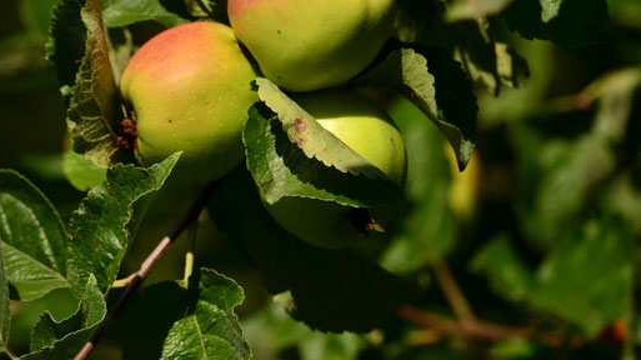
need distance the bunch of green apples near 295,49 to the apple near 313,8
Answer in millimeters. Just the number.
17
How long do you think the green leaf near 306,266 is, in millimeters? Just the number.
94
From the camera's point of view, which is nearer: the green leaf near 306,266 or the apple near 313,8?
apple
